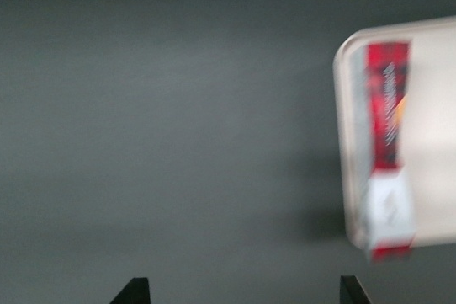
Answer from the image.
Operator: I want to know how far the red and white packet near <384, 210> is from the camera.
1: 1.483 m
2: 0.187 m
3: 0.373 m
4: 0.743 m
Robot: 3: 0.373 m
